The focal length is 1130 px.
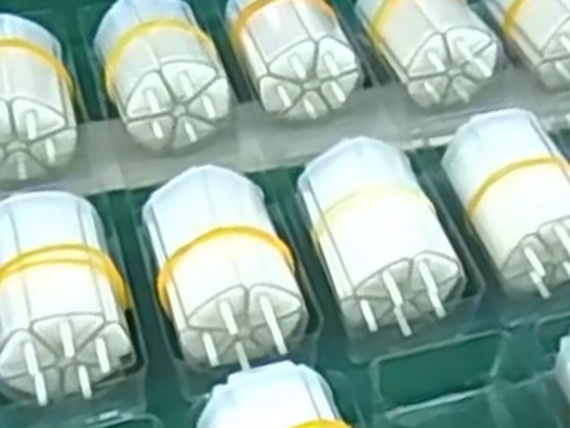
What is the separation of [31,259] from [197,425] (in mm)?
70

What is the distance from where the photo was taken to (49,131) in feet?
1.266

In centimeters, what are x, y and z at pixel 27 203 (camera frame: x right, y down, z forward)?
(-7.8, -0.3, 35.2)

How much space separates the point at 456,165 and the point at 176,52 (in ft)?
0.342

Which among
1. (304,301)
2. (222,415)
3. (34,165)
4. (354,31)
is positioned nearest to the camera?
(222,415)

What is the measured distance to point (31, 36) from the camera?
1.366ft

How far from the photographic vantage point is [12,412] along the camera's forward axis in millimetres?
325

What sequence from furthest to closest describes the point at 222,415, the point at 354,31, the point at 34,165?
1. the point at 354,31
2. the point at 34,165
3. the point at 222,415

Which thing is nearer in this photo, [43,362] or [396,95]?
[43,362]

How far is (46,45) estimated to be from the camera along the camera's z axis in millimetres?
414

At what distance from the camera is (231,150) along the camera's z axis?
411 mm

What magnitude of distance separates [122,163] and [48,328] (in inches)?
3.98

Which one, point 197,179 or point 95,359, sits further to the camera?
point 197,179

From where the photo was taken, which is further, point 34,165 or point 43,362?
point 34,165

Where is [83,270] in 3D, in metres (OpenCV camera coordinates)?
(-0.058, 0.016, 0.332)

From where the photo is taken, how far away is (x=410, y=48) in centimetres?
41.6

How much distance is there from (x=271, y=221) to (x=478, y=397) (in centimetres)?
8.5

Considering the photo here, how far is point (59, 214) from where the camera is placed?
35.0cm

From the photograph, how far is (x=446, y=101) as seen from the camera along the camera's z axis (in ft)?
1.387

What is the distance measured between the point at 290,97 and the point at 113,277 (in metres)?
0.109

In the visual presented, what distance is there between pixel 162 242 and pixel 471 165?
10.7 cm

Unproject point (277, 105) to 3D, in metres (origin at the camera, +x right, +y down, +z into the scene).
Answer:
(-0.002, -0.039, 0.414)

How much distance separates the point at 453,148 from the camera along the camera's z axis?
15.07 inches
